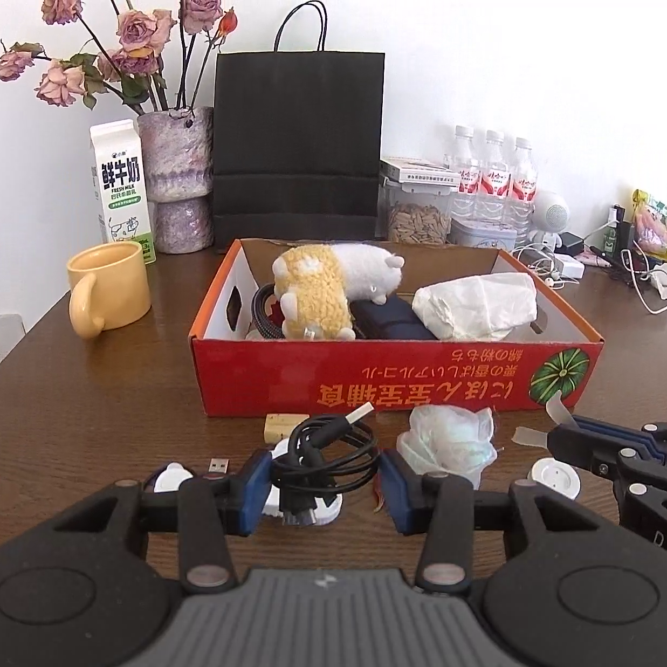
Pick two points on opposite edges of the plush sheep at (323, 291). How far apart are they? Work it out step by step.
True size ≈ 11.2 cm
Edges: (274, 291), (394, 291)
Apparent size = 394 - 274 = 120 px
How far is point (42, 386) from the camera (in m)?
0.319
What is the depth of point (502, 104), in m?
0.584
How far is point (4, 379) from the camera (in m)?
0.323
